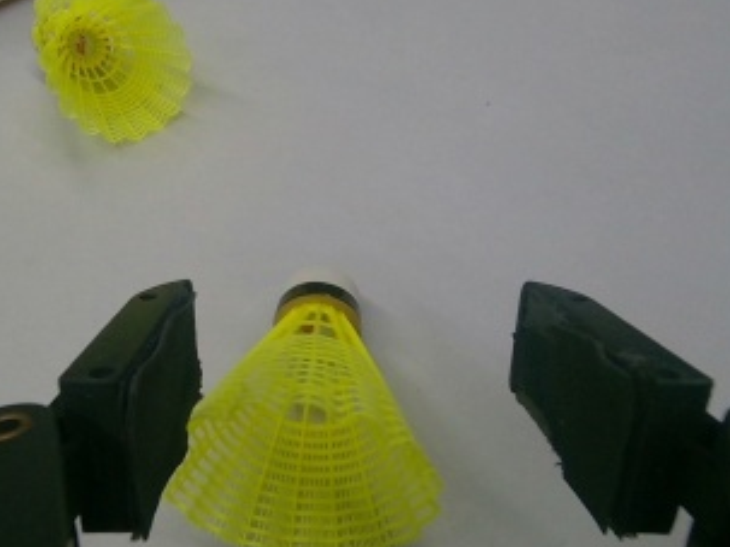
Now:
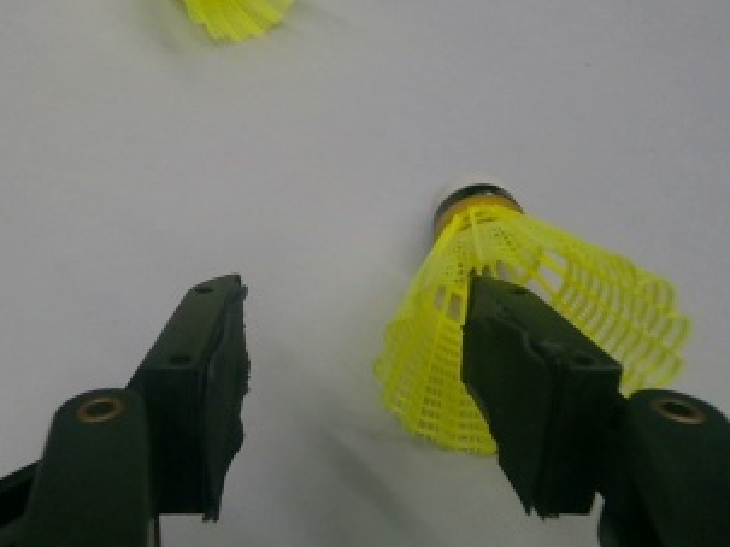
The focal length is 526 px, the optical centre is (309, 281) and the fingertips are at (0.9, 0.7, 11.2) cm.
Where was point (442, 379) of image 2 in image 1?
[276, 485]
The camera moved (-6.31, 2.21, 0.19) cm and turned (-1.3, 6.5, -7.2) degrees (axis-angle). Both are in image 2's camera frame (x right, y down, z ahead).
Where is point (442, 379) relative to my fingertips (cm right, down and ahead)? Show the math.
In image 1: (276, 485)
Lens distortion: small
With the camera's turn undone = (276, 485) rotated by (1.3, -6.5, 7.2) degrees = (191, 465)
Disparity in x = 191 - 442 = -251 px
Pixels from centre = 191 - 309 = -118 px
Depth = (focal length × move right - pixels from centre × move ahead) / disparity = (526 × (-6.31) - (-118) × 0.19) / (-251) = (-3319.06 - (-22.42)) / (-251) = -3296.64 / (-251) = 13.1 cm
Right of the camera = (x - centre x) × depth / focal length = (442 - 309) × 13.1 / 526 = 3.3 cm
Down from the camera = (y - centre y) × depth / focal length = (379 - 281) × 13.1 / 526 = 2.4 cm
From the fingertips = (right, down, depth) - fingertips = (3.3, 2.4, 13.1) - (0.9, 0.7, 11.2) = (2.4, 1.7, 1.9) cm
Between the fingers? no
